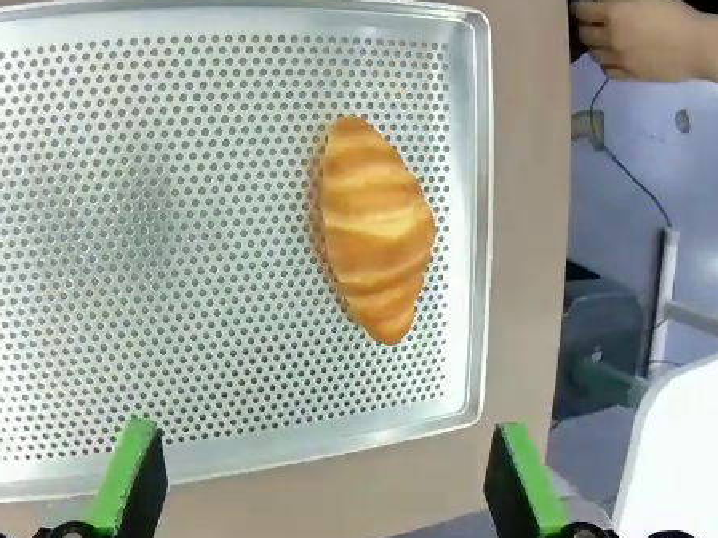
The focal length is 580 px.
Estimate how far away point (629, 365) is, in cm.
114.3
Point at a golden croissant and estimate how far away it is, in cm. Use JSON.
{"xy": [374, 228], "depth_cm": 32.7}
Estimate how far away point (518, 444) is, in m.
0.12
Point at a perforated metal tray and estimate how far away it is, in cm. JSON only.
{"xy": [133, 197], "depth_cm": 32.9}
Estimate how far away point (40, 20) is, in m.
0.29
